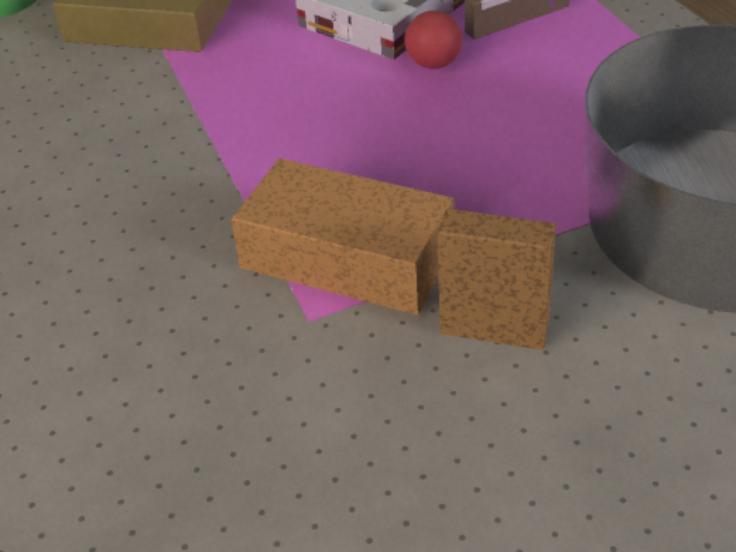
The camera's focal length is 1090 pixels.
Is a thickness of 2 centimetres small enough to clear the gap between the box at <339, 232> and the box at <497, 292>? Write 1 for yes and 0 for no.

0

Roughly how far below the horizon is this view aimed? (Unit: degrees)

roughly 44°

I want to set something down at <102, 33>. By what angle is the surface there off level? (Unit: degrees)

roughly 90°

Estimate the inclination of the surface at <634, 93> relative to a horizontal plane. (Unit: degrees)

roughly 84°

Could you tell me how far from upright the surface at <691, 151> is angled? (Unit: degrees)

roughly 90°

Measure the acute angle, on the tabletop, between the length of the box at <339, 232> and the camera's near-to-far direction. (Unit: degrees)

roughly 64°

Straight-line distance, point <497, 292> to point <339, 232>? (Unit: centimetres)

roughly 8 centimetres

